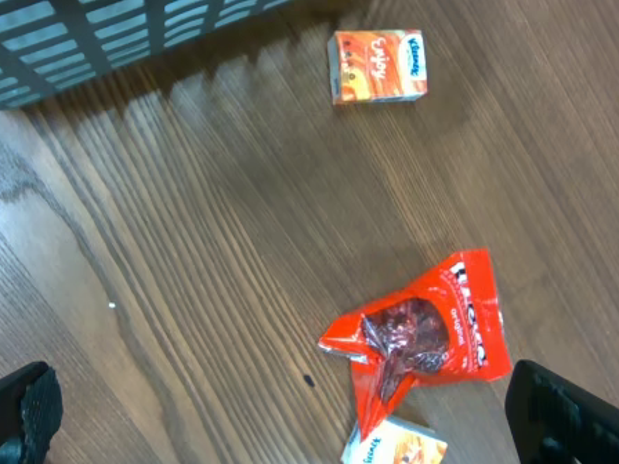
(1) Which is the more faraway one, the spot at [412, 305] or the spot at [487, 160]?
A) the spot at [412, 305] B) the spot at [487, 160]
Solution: B
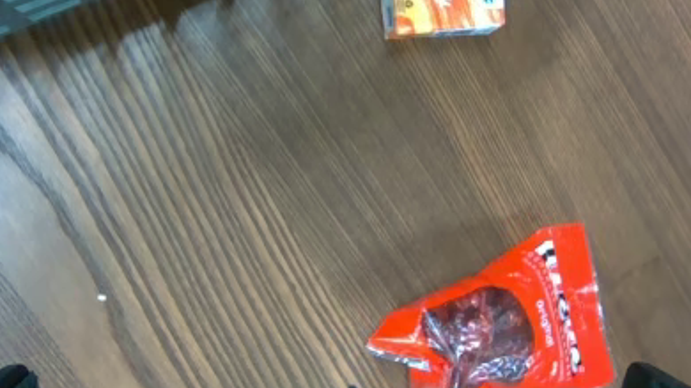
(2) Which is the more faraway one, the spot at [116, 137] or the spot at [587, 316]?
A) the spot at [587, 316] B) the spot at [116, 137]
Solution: A
